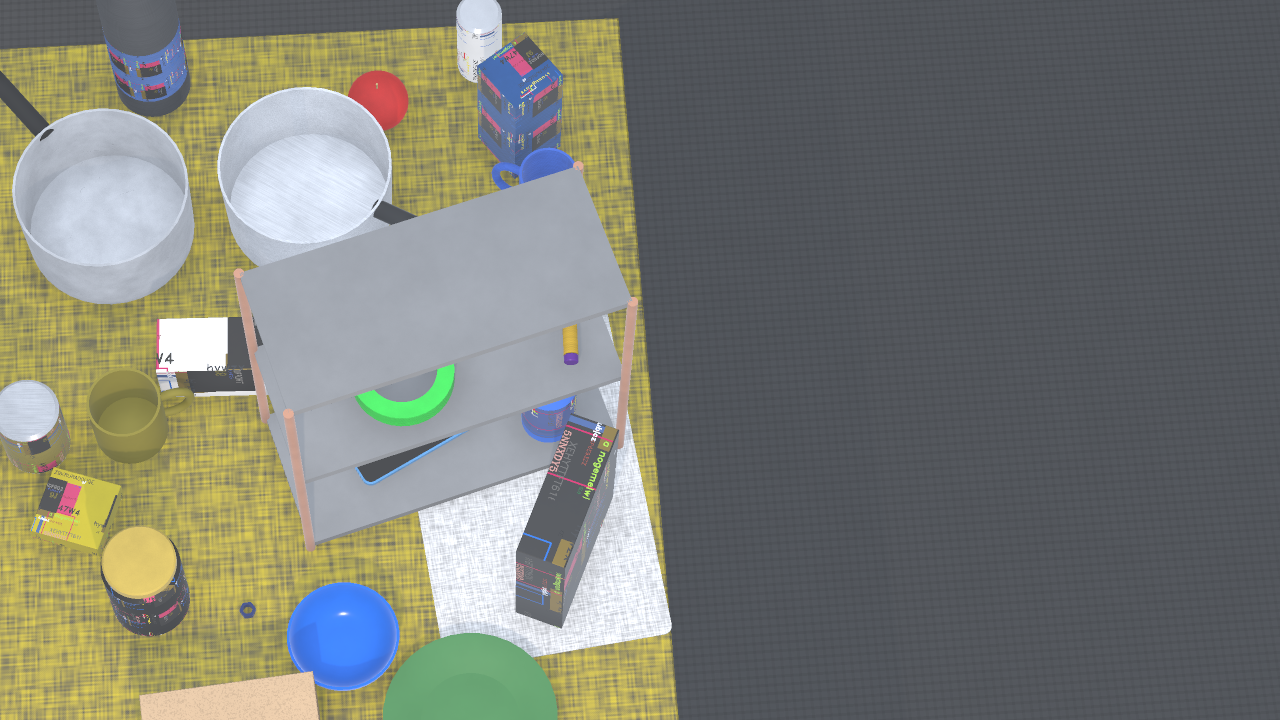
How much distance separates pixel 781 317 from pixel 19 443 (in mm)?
1413

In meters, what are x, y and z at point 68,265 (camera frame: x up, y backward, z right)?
(0.107, -3.647, -0.649)

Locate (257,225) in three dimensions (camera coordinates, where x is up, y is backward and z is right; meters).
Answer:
(0.158, -3.785, -0.451)

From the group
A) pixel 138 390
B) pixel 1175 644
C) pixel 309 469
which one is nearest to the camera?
pixel 309 469

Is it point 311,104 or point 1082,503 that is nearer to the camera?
point 311,104

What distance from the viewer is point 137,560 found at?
3.48 m

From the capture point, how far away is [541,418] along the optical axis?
11.874 ft

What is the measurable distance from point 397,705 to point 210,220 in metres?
0.64

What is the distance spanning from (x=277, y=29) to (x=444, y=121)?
1016mm

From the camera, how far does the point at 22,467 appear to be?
11.959 feet

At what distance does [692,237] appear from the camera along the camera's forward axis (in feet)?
15.40

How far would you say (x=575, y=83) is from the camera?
3.88m

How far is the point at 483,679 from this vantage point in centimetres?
358.4

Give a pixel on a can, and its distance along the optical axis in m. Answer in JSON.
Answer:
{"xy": [477, 34], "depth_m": 3.753}

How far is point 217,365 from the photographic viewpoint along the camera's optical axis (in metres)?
3.63

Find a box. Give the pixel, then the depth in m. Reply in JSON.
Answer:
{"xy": [519, 101], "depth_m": 3.657}

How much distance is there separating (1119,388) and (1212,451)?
16.0cm

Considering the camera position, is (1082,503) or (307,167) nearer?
(307,167)

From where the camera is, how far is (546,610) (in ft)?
11.72
